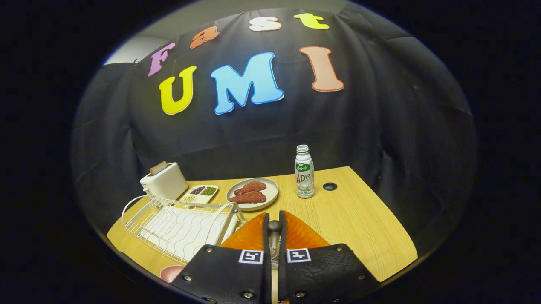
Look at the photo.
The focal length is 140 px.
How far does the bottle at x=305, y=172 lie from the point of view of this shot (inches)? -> 15.6 inches.
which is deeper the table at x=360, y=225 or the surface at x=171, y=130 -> The surface at x=171, y=130.
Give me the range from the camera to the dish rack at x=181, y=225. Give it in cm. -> 33.5 centimeters.
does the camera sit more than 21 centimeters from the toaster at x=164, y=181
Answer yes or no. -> Yes.
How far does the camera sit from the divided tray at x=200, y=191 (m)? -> 0.563 meters.
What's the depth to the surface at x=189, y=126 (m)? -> 0.669 meters.
